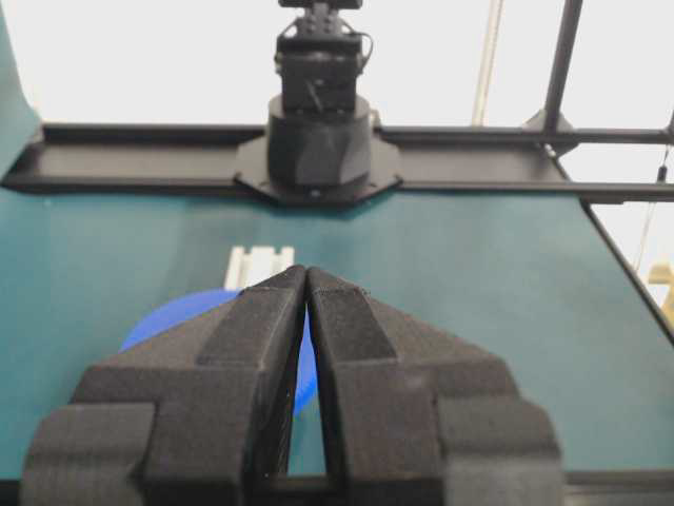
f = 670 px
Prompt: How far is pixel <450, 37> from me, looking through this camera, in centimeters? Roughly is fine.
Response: The distance from the camera to pixel <450, 37> is 124 centimeters.

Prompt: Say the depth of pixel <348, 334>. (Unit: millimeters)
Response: Pixel <348, 334> is at a depth of 110 millimeters.

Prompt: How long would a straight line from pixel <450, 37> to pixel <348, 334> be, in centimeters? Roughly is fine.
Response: The Euclidean distance from pixel <450, 37> to pixel <348, 334> measures 122 centimeters.

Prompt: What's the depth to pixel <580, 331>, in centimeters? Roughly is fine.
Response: In this image, the depth of pixel <580, 331> is roughly 61 centimeters.

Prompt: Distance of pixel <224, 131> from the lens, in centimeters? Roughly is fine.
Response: The camera is separated from pixel <224, 131> by 96 centimeters.

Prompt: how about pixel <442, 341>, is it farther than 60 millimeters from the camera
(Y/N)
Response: Y.

